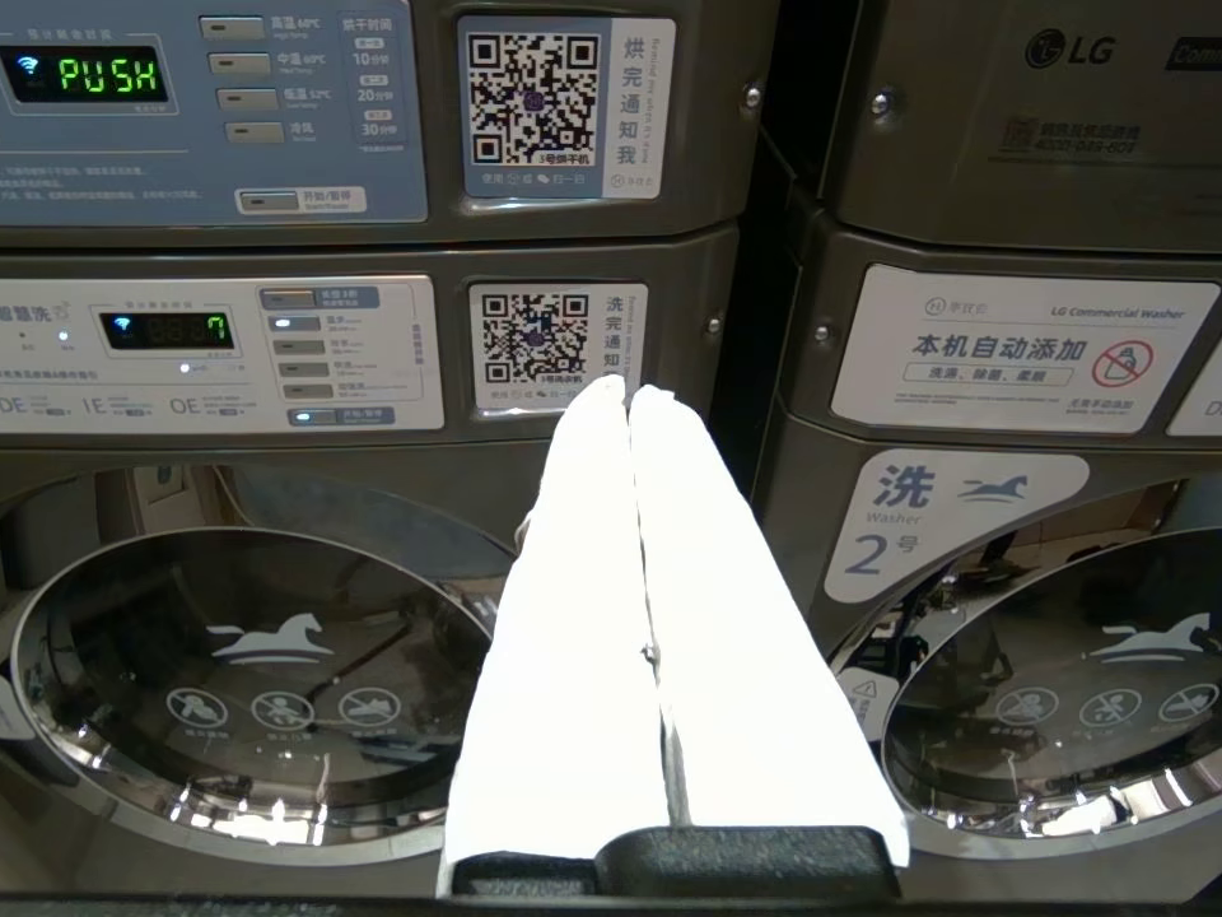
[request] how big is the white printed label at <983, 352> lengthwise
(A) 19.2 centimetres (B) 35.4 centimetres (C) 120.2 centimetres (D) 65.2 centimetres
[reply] A
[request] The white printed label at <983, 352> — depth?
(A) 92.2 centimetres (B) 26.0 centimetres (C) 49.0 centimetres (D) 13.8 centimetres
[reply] C
